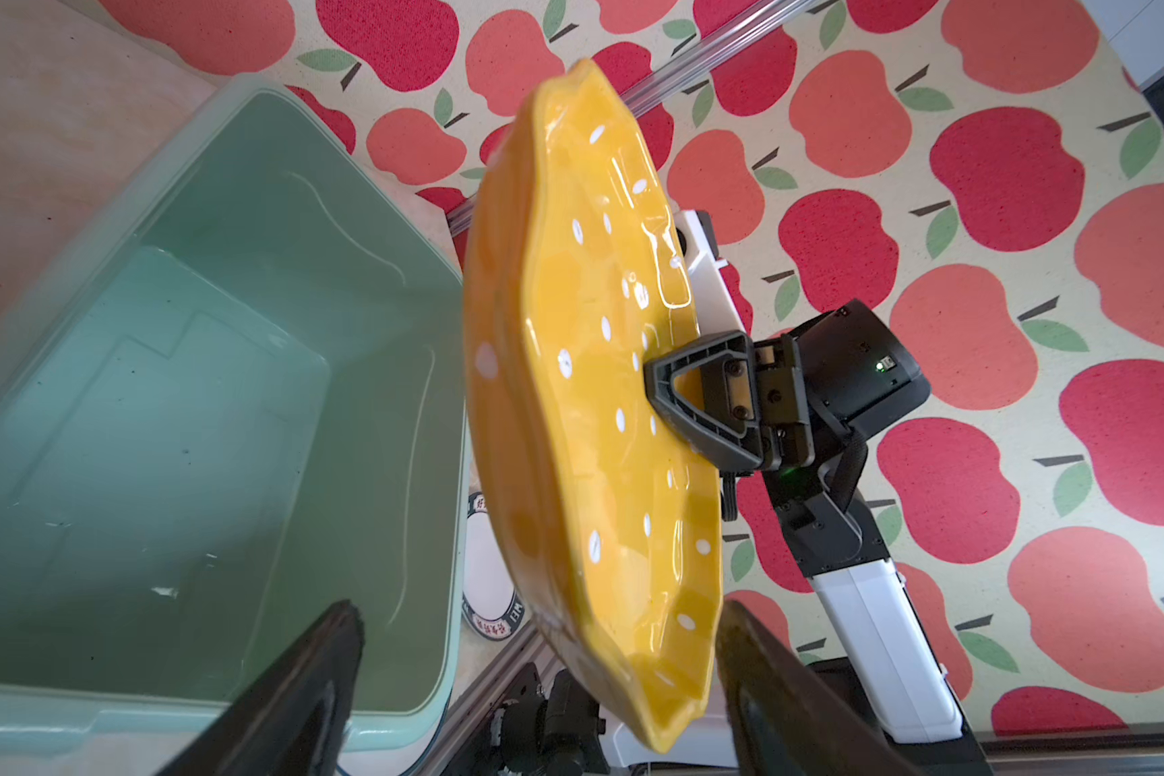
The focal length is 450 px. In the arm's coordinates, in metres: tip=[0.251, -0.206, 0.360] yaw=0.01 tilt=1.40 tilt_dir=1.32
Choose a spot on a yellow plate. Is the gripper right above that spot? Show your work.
Yellow plate: at (602, 493)
Where the gripper would land: (147, 720)
Gap right in the image ≈ 0.031 m
Gap up in the image ≈ 0.042 m
Image right, in the arm's axes = (cos(yaw), sin(yaw)) = (cos(0.01), sin(0.01)) = (1.000, 0.010)
Image up, in the arm's axes = (-sin(yaw), cos(yaw)) = (-0.010, 1.000)
Move = gap right · image right + gap up · image up = 0.031 · (1.000, 0.010) + 0.042 · (-0.010, 1.000) = (0.031, 0.042) m
New position = tip + move = (0.251, -0.206) + (0.031, 0.042) = (0.282, -0.164) m
Distance to move = √(0.031² + 0.042²) = 0.052 m
Lined up (within 0.02 m)? 0.052 ≥ 0.02, so no
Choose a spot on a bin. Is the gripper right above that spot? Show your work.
Bin: at (185, 457)
Where the gripper would land: (147, 720)
Gap right in the image ≈ 0.013 m
Gap up in the image ≈ 0.177 m
Image right, in the arm's axes = (cos(yaw), sin(yaw)) = (cos(0.01), sin(0.01)) = (1.000, 0.010)
Image up, in the arm's axes = (-sin(yaw), cos(yaw)) = (-0.010, 1.000)
Move = gap right · image right + gap up · image up = 0.013 · (1.000, 0.010) + 0.177 · (-0.010, 1.000) = (0.011, 0.177) m
New position = tip + move = (0.251, -0.206) + (0.011, 0.177) = (0.262, -0.029) m
Distance to move = √(0.011² + 0.177²) = 0.177 m
Lined up (within 0.02 m)? 0.177 ≥ 0.02, so no
